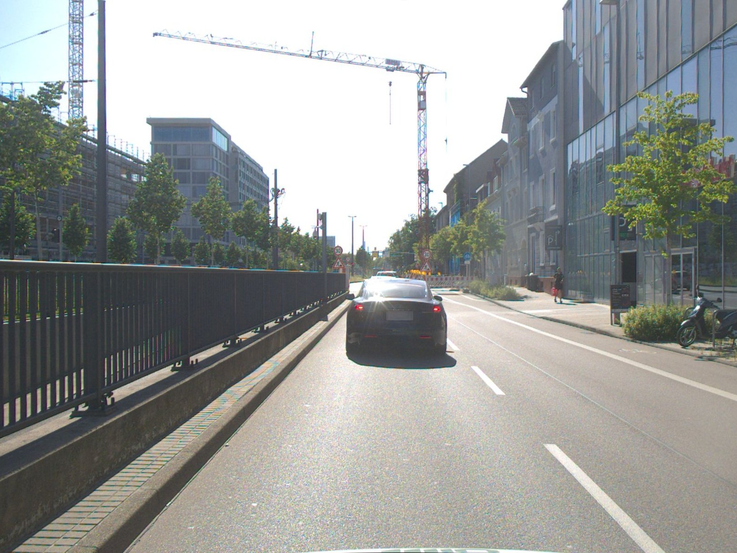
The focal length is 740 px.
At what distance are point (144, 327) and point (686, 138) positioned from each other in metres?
16.5

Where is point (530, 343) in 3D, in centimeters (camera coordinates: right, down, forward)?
(385, 151, 1755)

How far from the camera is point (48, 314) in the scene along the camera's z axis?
4.50 m

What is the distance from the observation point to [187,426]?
6691mm

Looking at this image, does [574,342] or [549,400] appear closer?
[549,400]

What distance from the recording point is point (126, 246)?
70105mm

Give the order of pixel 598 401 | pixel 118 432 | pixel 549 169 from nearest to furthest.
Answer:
pixel 118 432 → pixel 598 401 → pixel 549 169

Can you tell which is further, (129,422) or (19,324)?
(129,422)

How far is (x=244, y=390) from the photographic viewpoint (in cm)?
865

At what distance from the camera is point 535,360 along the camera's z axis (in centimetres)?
1376

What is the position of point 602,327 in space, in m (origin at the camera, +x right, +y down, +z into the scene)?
(7.18, 1.50, 22.51)

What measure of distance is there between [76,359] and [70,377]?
0.13m

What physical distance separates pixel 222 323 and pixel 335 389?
1730mm

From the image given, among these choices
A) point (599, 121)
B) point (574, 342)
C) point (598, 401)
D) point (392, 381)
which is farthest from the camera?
point (599, 121)

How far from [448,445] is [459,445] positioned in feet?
0.33

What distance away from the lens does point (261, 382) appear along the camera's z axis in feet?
30.6

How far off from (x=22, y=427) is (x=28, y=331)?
1.67 feet

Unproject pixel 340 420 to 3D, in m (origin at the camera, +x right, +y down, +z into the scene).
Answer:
(-0.29, 1.44, 7.84)

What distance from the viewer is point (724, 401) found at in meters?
9.40

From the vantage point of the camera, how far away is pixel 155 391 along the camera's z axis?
6363mm

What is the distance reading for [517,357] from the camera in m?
14.2

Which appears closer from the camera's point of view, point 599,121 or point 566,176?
point 599,121

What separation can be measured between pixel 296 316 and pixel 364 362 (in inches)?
168
